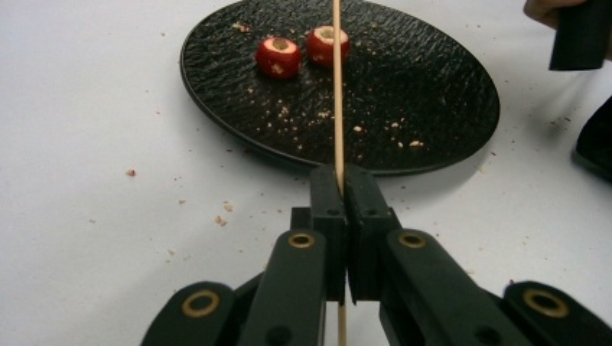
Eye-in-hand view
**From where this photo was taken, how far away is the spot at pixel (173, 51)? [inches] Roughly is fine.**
9in

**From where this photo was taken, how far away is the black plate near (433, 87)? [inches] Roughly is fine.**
9in

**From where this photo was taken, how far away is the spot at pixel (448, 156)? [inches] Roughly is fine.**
6in

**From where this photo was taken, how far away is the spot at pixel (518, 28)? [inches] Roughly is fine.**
13in

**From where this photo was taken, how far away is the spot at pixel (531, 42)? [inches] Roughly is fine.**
13in

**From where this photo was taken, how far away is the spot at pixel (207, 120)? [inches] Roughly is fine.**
7in

